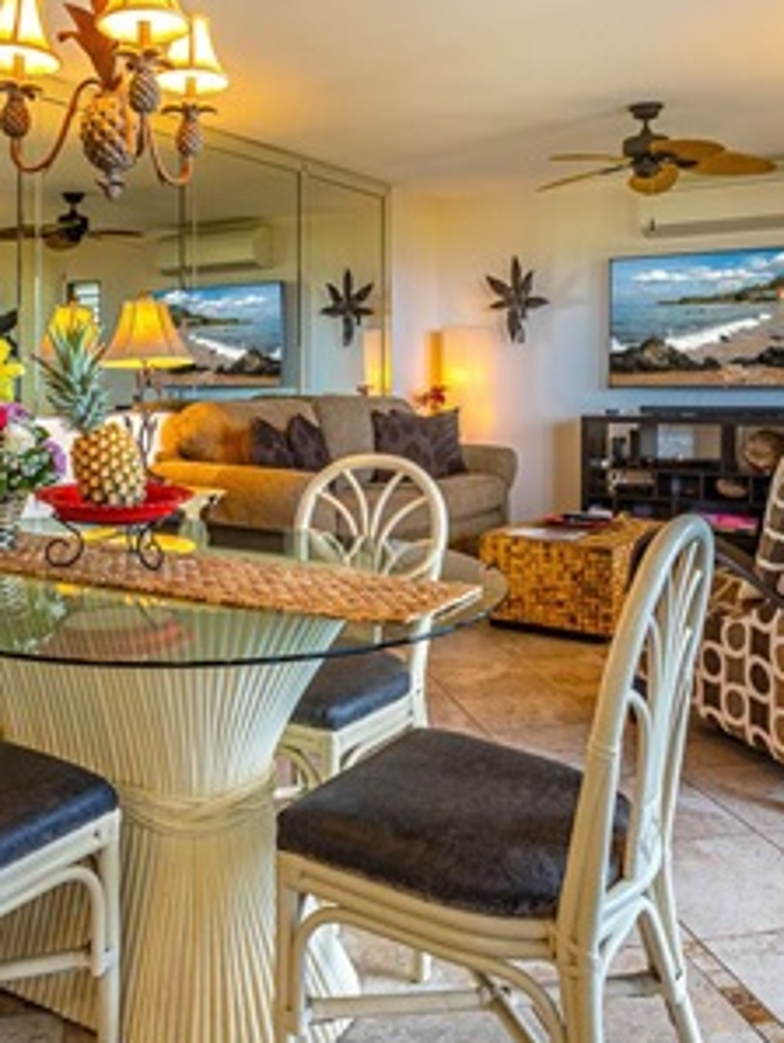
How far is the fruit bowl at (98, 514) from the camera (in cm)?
216.8
